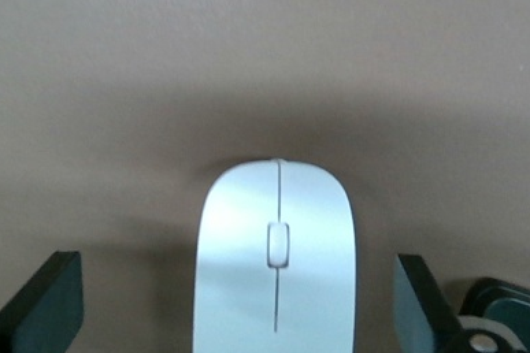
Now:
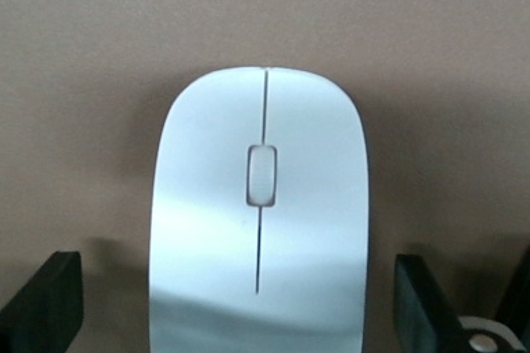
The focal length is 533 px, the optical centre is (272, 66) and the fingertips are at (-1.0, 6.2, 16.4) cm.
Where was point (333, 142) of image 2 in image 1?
[331, 219]
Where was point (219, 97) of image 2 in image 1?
[246, 186]
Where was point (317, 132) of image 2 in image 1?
[318, 212]
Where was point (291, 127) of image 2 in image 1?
[299, 209]
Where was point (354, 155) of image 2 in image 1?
[345, 229]
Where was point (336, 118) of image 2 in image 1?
[332, 202]
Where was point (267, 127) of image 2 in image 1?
[282, 209]
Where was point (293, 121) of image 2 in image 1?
[301, 204]
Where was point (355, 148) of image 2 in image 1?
[346, 224]
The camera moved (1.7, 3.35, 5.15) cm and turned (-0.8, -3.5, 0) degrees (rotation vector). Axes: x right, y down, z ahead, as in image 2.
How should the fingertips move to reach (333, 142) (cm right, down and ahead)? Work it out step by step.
Match in image 1: (331, 219)
Lens distortion: small
Corrected for the turn = (331, 219) rotated by (0.8, 3.5, 0) degrees = (364, 212)
Parallax in y = 212 − 142 = 70 px
Pixels from centre = 212 − 66 = 146 px
Depth = (focal length × move down − pixels from centre × move ahead) ÷ parallax = (533 × 3.35 − 146 × 5.15) ÷ 70 = (1785.55 − 751.9) ÷ 70 = 1033.65 ÷ 70 = 14.8 cm
Right of the camera = (x − centre x) × depth ÷ focal length = (333 − 272) × 14.8 ÷ 533 = 1.7 cm
Down from the camera = (y − centre y) × depth ÷ focal length = (142 − 66) × 14.8 ÷ 533 = 2.1 cm
Offset = (right, down, depth) − fingertips = (1.7, 2.1, 14.8) − (-1.0, 6.2, 16.4) = (2.7, -4.1, -1.6) cm
Between the fingers? no
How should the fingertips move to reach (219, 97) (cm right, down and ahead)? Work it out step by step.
Match in image 1: (246, 186)
Lens distortion: small
Corrected for the turn = (246, 186) rotated by (0.8, 3.5, 0) degrees = (279, 178)
Parallax in y = 178 − 97 = 81 px
Pixels from centre = 178 − 66 = 112 px
Depth = (focal length × move down − pixels from centre × move ahead) ÷ parallax = (533 × 3.35 − 112 × 5.15) ÷ 81 = (1785.55 − 576.8) ÷ 81 = 1208.75 ÷ 81 = 14.9 cm
Right of the camera = (x − centre x) × depth ÷ focal length = (219 − 272) × 14.9 ÷ 533 = -1.5 cm
Down from the camera = (y − centre y) × depth ÷ focal length = (97 − 66) × 14.9 ÷ 533 = 0.9 cm
Offset = (right, down, depth) − fingertips = (-1.5, 0.9, 14.9) − (-1.0, 6.2, 16.4) = (-0.5, -5.3, -1.5) cm
Between the fingers? no
